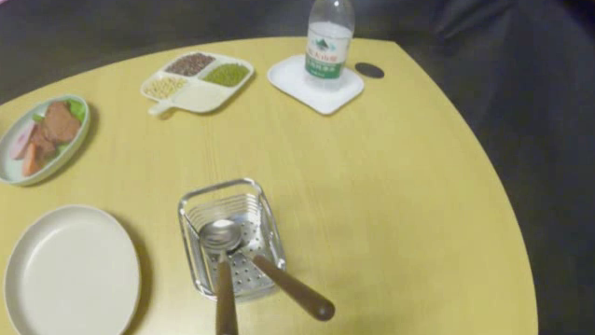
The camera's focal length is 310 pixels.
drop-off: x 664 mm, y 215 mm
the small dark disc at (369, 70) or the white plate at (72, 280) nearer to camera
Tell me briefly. the white plate
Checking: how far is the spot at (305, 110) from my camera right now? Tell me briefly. The camera is 49.4 cm from the spot at (305, 110).
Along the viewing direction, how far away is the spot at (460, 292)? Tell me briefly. Somewhere near 33.6 cm.
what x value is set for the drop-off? The drop-off x is 664 mm.
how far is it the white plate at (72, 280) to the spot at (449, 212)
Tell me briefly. Straight line: 51.9 cm.
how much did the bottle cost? Can't tell the bottle's price from the photo.
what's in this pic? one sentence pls A light wood-coloured table with a metal basket of utensils, a bottle on a white dish, a divided dish of grains or beans, a plate of food and an empty plate.
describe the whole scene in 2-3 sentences A yellowish table with a curved edge stands against a dark background. A metal basket with brown-handled utensils sits near the front, with an empty pale plate and a dish of food to its left. Towards the back are a divided dish with three kinds of small grains or beans, and a clear bottle with a green and white label standing on a white dish.
